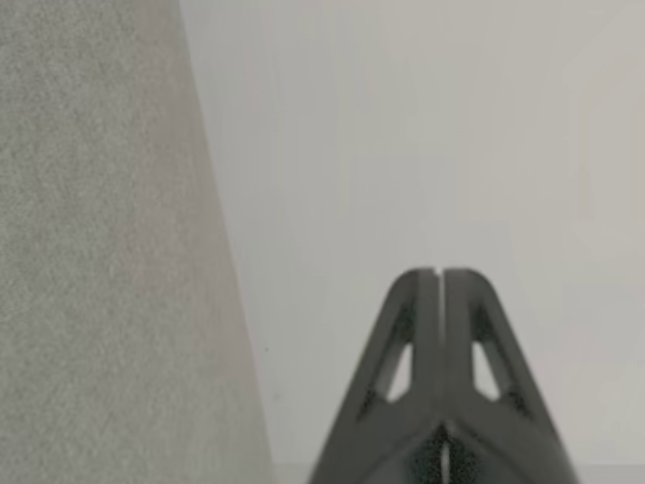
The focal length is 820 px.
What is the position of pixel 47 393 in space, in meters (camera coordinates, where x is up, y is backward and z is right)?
(-0.044, -0.262, -0.080)

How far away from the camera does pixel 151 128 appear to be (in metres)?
0.334

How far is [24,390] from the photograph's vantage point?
25.0 cm

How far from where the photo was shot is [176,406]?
1.177ft

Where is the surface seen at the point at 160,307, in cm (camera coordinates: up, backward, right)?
(-2.5, -34.3, -6.4)

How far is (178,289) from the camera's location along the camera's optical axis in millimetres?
362

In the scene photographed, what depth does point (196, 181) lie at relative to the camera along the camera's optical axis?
0.396 m

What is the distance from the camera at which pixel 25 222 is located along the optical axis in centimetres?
24.8

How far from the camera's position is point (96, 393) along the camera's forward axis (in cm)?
29.0

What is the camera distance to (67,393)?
271 mm

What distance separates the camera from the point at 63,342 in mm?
271
